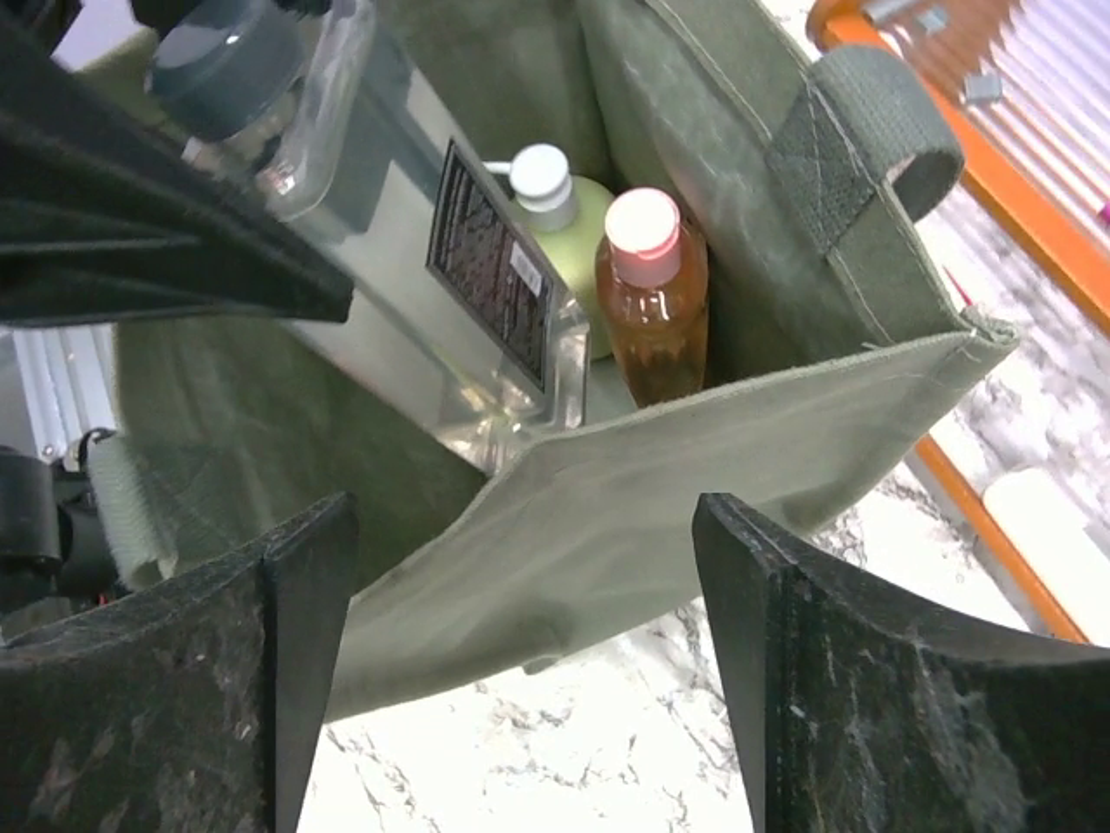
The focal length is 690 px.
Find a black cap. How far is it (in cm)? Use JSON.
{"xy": [233, 56], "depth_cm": 14.2}
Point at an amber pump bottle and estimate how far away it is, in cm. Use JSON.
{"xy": [652, 261], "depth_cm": 28.3}
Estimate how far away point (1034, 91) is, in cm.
31.6
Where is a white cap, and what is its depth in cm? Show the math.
Pixel: (541, 181)
Endpoints: (533, 146), (551, 231)
Apparent span = sqrt((551 - 533)**2 + (231 - 146)**2) = 87 px
Physical span ~ 4.4 cm
Depth = focal length * physical span / apparent span = 690 * 4.4 / 87 = 34.9 cm
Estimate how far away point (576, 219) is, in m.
0.372
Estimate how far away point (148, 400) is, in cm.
20.5
